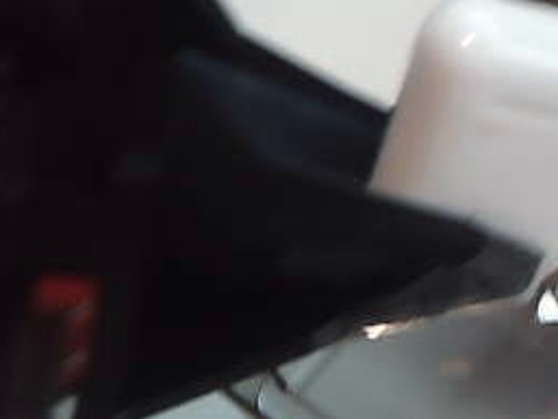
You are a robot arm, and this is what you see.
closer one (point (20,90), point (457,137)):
Point (20,90).
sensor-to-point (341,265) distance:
17.0 cm.
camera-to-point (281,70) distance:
18.6 cm.
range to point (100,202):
12.7 cm.
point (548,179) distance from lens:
17.1 cm.
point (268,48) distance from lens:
18.7 cm.
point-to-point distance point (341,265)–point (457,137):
3.0 cm.
